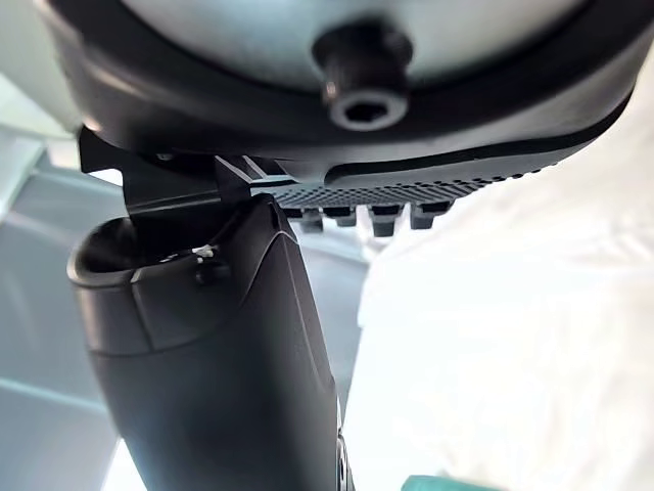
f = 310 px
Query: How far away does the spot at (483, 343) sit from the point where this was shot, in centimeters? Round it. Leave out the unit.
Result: 36
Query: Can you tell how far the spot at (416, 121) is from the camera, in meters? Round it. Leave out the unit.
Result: 0.05
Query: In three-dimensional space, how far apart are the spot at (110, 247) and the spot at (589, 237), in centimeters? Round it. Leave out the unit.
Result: 31
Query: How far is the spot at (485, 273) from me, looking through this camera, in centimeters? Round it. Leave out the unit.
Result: 38
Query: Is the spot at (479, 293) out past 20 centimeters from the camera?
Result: yes
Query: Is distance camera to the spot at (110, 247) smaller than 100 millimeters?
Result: yes
